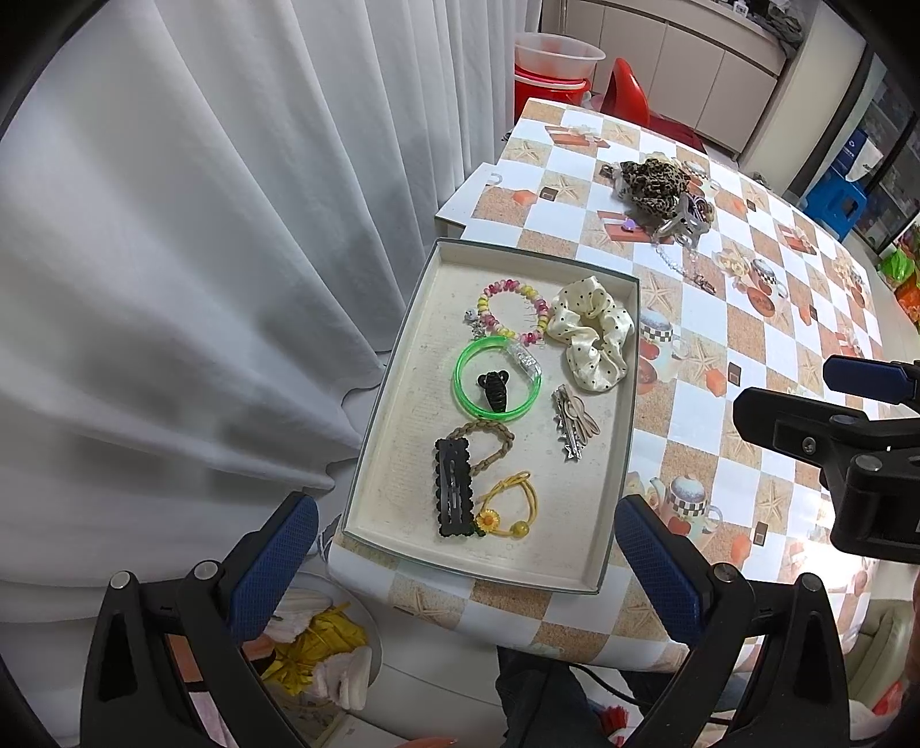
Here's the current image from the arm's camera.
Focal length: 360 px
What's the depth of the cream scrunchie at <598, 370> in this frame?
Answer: I'd estimate 307 mm.
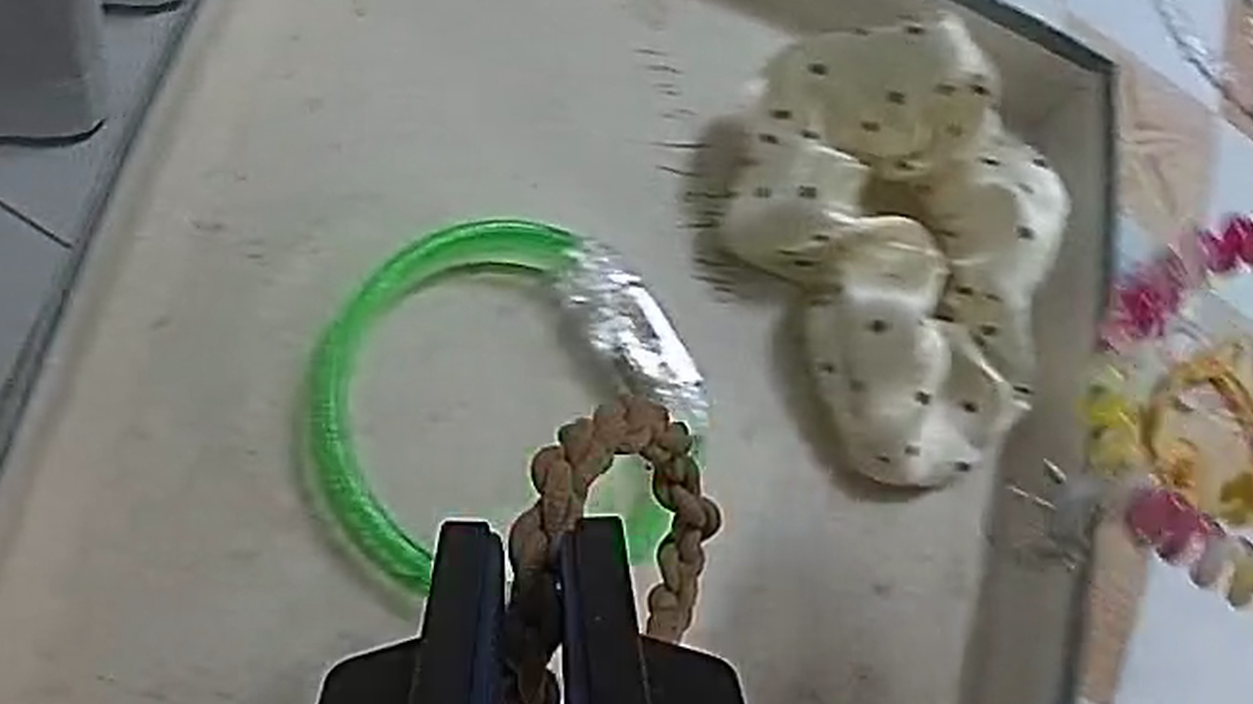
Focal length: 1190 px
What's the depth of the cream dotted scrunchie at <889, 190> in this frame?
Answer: I'd estimate 253 mm.
